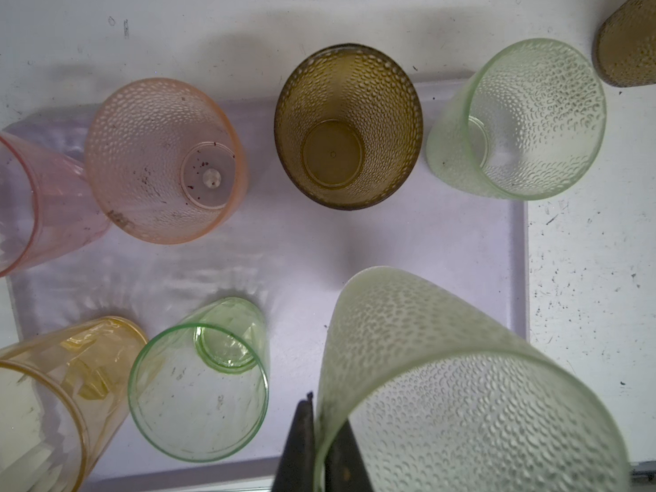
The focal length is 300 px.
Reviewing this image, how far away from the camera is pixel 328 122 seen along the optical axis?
0.707 ft

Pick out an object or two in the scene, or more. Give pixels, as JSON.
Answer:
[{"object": "tall frosted pale glass", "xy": [446, 399]}]

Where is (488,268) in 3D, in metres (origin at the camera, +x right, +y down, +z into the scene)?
(0.127, 0.016, 0.244)

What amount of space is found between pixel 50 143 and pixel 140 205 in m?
0.105

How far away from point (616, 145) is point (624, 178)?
25 mm

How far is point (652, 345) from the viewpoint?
26.7 centimetres

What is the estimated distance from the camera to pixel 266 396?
0.527 ft

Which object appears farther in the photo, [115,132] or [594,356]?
[594,356]

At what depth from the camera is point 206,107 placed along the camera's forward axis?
148 mm

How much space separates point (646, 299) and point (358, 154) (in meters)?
0.269

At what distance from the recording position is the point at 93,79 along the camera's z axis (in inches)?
8.12

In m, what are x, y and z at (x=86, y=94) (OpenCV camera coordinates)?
(-0.173, -0.101, 0.207)

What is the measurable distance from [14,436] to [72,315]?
0.074 meters

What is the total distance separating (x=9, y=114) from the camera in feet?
0.671

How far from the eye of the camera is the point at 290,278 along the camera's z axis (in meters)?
0.233

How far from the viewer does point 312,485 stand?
0.065 metres

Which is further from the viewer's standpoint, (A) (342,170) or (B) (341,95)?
(A) (342,170)

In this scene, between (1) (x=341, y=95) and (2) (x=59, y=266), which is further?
(2) (x=59, y=266)
